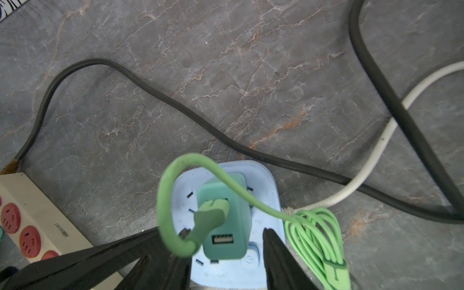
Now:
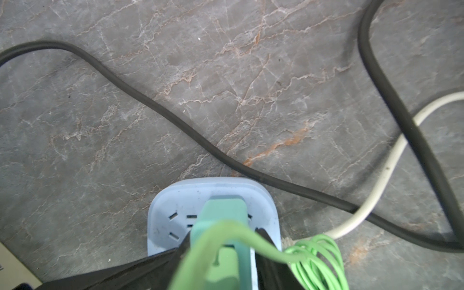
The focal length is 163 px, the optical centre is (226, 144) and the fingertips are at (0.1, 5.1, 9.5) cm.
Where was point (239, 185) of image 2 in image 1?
[241, 164]
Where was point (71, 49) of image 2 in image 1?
[108, 63]
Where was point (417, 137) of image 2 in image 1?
[400, 111]
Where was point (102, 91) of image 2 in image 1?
[132, 95]
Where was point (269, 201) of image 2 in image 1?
[267, 176]
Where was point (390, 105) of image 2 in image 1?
[375, 83]
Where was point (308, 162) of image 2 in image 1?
[306, 143]
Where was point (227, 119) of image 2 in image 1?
[232, 109]
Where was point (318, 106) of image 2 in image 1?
[314, 91]
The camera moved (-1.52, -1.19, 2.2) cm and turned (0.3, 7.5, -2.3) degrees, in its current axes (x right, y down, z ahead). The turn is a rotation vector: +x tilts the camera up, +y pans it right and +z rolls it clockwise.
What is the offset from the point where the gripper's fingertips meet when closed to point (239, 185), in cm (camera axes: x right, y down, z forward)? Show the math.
Same point in image 1: (241, 164)
Lens distortion: small
With the camera's turn undone = (241, 164) rotated by (-0.3, -7.5, 2.3) degrees = (219, 165)
Shift in x = 219 - 239 = -20 px
Pixels from centre = 219 - 226 = -7 px
Depth = (focal length * move right - pixels from centre * move ahead) / shift = (163 * (-1.52) - (-7) * 2.2) / (-20) = (-247.76 - (-15.4)) / (-20) = -232.36 / (-20) = 11.6 cm
Right of the camera = (x - centre x) * depth / focal length = (239 - 226) * 11.6 / 163 = 0.9 cm
Down from the camera = (y - centre y) * depth / focal length = (185 - 144) * 11.6 / 163 = 2.9 cm
From the fingertips = (right, down, depth) - fingertips = (0.9, 2.9, 11.6) - (0.1, 5.1, 9.5) = (0.8, -2.2, 2.1) cm
Between the fingers? no
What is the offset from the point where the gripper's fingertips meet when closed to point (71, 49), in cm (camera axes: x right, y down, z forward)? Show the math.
Same point in image 1: (108, 63)
Lens distortion: small
With the camera's turn undone = (108, 63) rotated by (-0.3, -7.5, 2.3) degrees = (76, 49)
Shift in x = 76 - 71 = 5 px, too small to triangulate
Depth: about 15.8 cm
Right of the camera: about -15.1 cm
Down from the camera: about -8.6 cm
From the fingertips = (right, down, depth) - fingertips = (-15.1, -8.6, 15.8) - (0.1, 5.1, 9.5) = (-15.2, -13.7, 6.3) cm
Between the fingers? no
